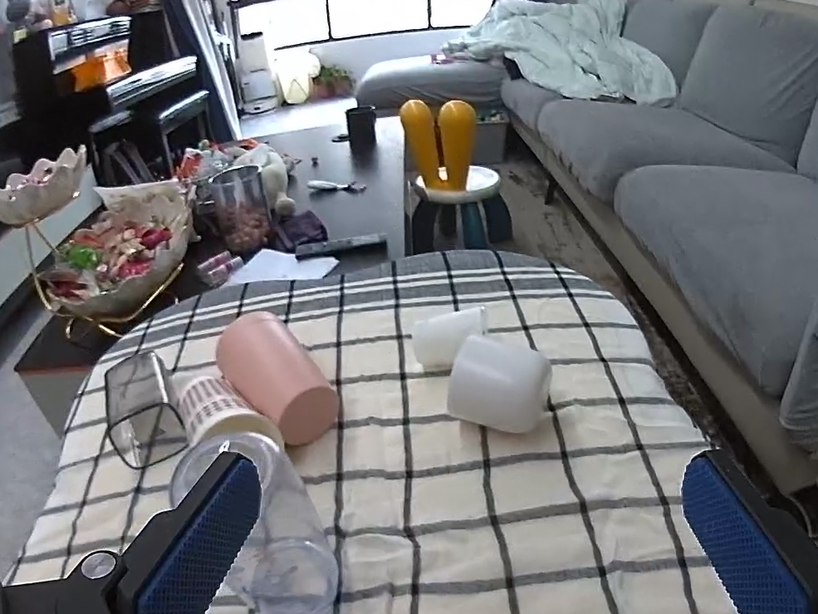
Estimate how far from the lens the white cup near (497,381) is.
0.357 meters
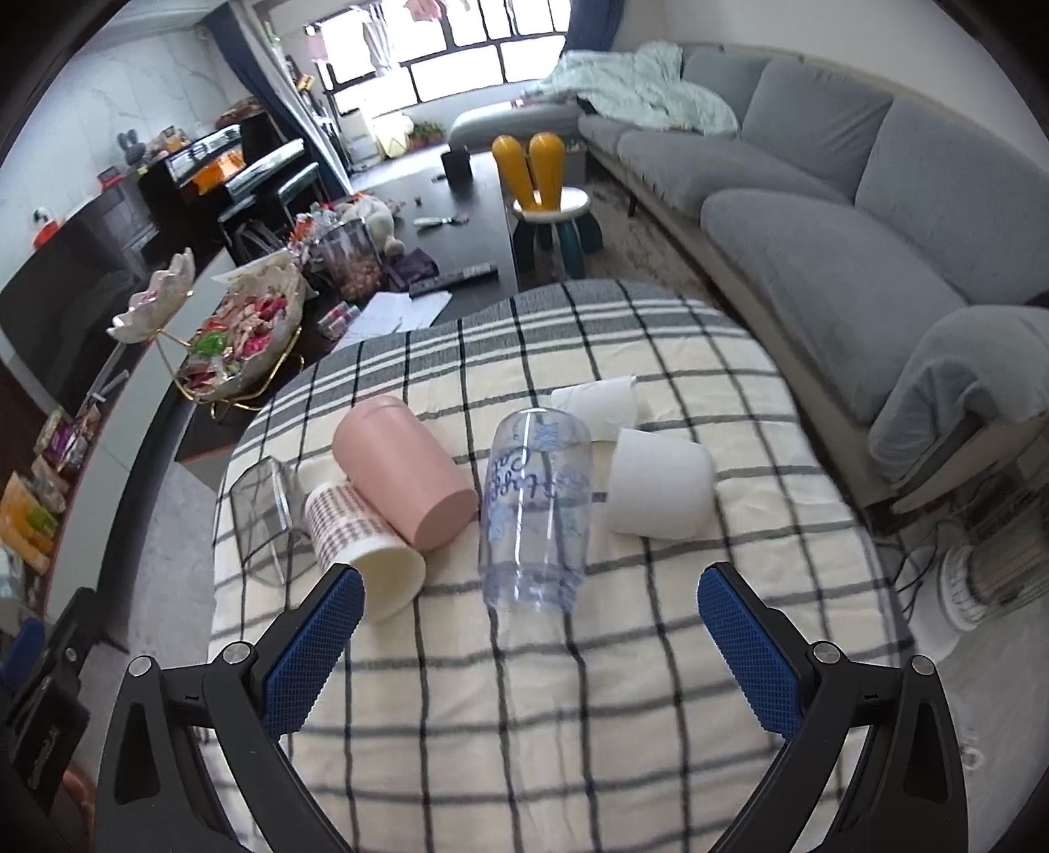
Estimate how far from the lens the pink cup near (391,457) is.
0.262 meters
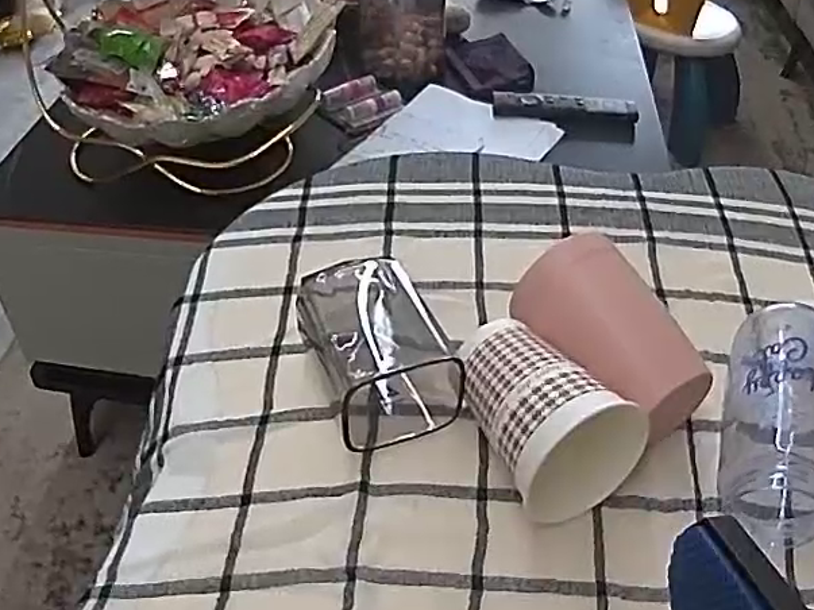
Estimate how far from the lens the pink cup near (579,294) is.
0.420 meters
